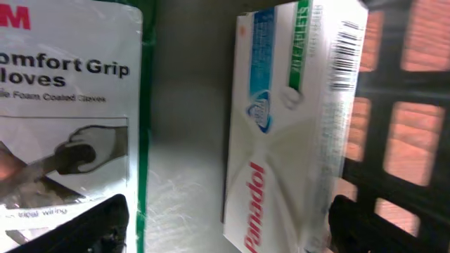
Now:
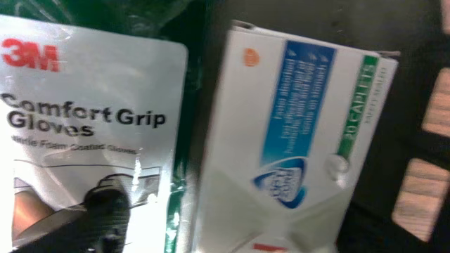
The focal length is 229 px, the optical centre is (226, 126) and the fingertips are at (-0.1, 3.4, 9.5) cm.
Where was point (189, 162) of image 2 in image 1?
[152, 113]
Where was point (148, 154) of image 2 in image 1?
[116, 104]
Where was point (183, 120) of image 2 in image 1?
[143, 72]
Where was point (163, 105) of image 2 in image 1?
[126, 57]
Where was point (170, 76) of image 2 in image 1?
[129, 32]
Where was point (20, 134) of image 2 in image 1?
out of view
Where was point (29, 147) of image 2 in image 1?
[2, 98]
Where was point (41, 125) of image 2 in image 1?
[14, 77]
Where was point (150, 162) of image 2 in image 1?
[118, 112]
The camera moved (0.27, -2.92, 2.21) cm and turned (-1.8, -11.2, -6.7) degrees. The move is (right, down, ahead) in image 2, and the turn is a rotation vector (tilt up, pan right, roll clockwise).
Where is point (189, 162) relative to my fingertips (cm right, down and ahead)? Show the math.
In image 1: (152, 113)
Lens distortion: small
Corrected for the turn = (152, 113) rotated by (1.8, 11.2, 6.7) degrees = (201, 101)
Parallax in y = 101 - 162 = -61 px
Pixels from centre = 101 - 126 = -25 px
Depth = (focal length * move down - pixels from centre * move ahead) / parallax = (229 * (-2.92) - (-25) * 2.21) / (-61) = (-668.68 - (-55.25)) / (-61) = -613.43 / (-61) = 10.1 cm
Right of the camera = (x - centre x) * depth / focal length = (189 - 226) * 10.1 / 229 = -1.6 cm
Down from the camera = (y - centre y) * depth / focal length = (162 - 126) * 10.1 / 229 = 1.6 cm
From the fingertips = (right, down, depth) - fingertips = (-1.6, 1.6, 10.1) - (-0.1, 3.4, 9.5) = (-1.5, -1.8, 0.6) cm
Between the fingers? maybe
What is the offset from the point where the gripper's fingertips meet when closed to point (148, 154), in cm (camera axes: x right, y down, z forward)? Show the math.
In image 1: (116, 104)
Lens distortion: small
Corrected for the turn = (116, 104) rotated by (1.8, 11.2, 6.7) degrees = (170, 89)
Parallax in y = 89 - 154 = -65 px
Pixels from centre = 89 - 126 = -37 px
Depth = (focal length * move down - pixels from centre * move ahead) / parallax = (229 * (-2.92) - (-37) * 2.21) / (-65) = (-668.68 - (-81.77)) / (-65) = -586.91 / (-65) = 9.0 cm
Right of the camera = (x - centre x) * depth / focal length = (148 - 226) * 9.0 / 229 = -3.1 cm
Down from the camera = (y - centre y) * depth / focal length = (154 - 126) * 9.0 / 229 = 1.1 cm
From the fingertips = (right, down, depth) - fingertips = (-3.1, 1.1, 9.0) - (-0.1, 3.4, 9.5) = (-3.0, -2.3, -0.5) cm
Between the fingers? no
